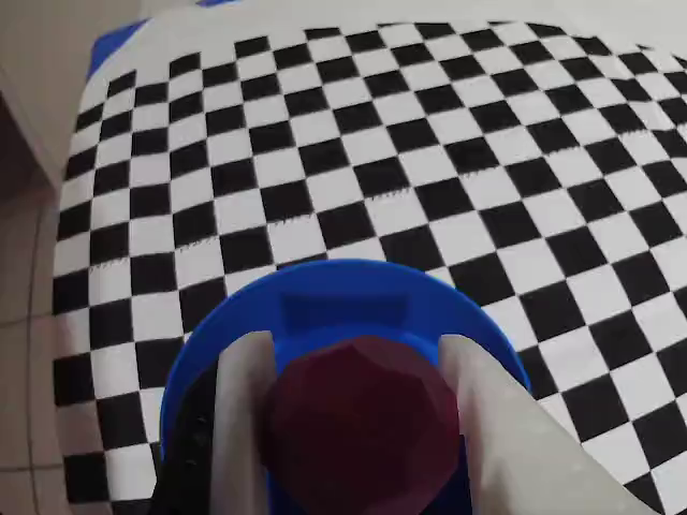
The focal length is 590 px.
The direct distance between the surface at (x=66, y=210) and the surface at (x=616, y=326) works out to 9.8 in.
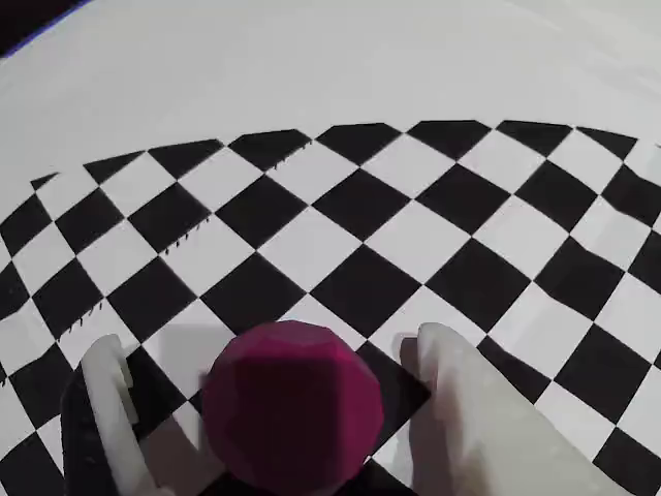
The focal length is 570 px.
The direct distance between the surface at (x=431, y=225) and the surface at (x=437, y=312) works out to 1.1 in.
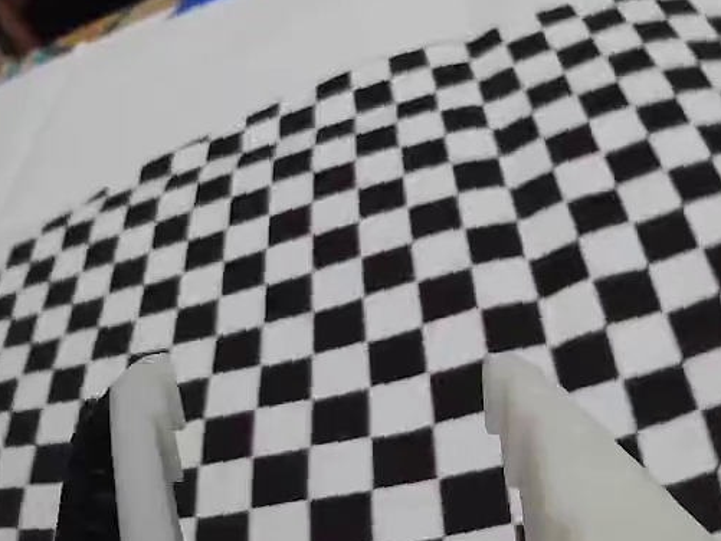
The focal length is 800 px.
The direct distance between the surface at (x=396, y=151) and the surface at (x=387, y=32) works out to 4.4 in.
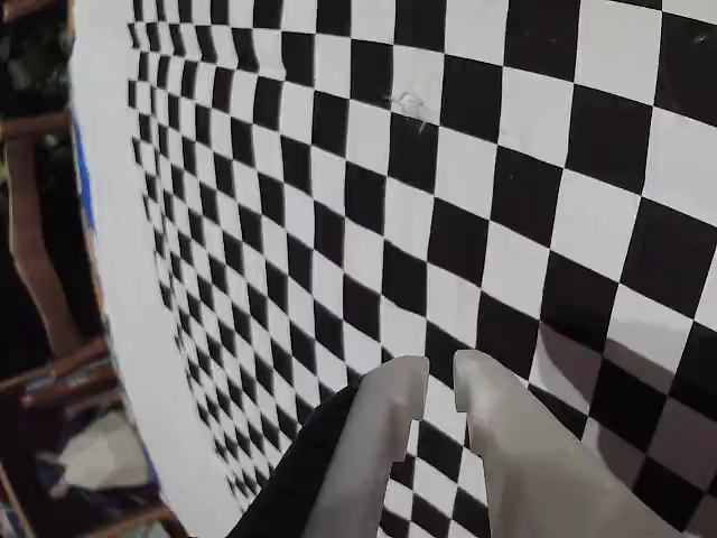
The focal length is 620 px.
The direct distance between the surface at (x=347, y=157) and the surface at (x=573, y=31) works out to 3.6 in.
